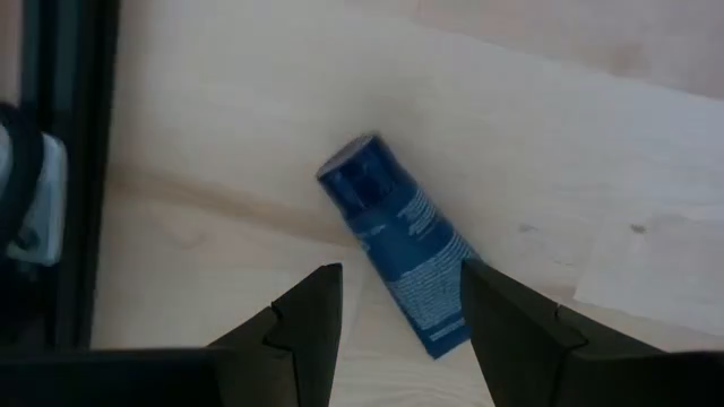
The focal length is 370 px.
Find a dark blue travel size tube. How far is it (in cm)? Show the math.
Pixel: (395, 244)
Endpoints: (372, 264), (444, 217)
Span in pixels = √((444 − 372)² + (264 − 217)²) = 86 px
Real span ≈ 3.3 cm
Depth = focal length × real span / span in pixels = 370 × 3.3 / 86 = 14.2 cm
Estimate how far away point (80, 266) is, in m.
0.15
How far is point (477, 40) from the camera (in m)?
0.14
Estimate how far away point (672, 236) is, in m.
0.15
